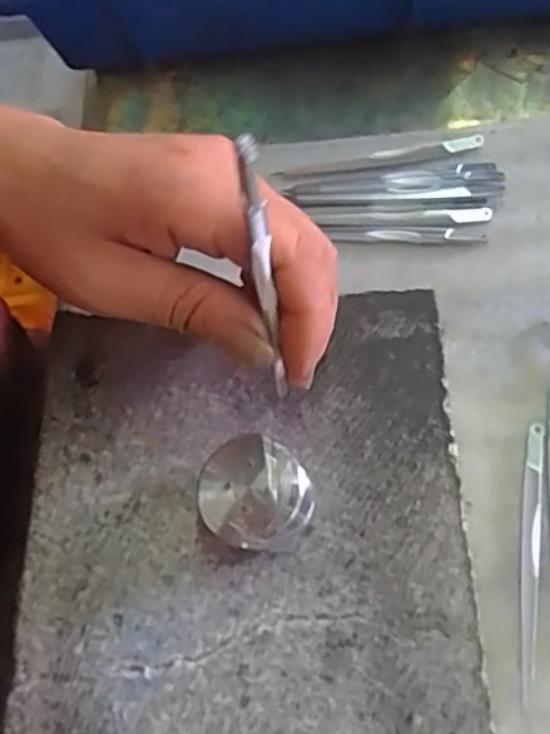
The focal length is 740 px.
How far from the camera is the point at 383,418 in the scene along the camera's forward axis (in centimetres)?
26.6

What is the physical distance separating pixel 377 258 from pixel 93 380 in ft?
0.458

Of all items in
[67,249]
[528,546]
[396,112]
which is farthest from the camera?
[396,112]

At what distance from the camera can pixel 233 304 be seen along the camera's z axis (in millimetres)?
233

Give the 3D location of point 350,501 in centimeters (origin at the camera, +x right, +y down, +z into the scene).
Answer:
(2.7, 4.5, 26.0)

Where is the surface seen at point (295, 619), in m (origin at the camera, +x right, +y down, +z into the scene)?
(0.008, 0.079, 0.253)

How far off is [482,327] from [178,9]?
0.218 m

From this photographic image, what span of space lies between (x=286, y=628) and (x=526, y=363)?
0.484 feet

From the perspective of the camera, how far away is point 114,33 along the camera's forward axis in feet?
1.233

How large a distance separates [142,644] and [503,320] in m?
0.190

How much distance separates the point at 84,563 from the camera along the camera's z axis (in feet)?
0.899

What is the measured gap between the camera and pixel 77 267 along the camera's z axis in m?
0.231

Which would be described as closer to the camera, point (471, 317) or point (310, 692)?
point (310, 692)

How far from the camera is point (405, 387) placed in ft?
0.879

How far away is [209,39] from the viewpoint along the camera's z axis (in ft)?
1.255

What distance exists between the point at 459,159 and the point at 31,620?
0.865ft

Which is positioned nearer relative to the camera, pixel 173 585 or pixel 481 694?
pixel 481 694

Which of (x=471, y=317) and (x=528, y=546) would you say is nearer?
(x=528, y=546)

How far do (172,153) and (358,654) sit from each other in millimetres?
165

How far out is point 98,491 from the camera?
0.923 feet

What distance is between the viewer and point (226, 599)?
26.0 centimetres

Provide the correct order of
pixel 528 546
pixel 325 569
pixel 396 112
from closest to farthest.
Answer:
pixel 325 569
pixel 528 546
pixel 396 112

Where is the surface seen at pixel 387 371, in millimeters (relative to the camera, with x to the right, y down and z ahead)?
(42, 1, 271)
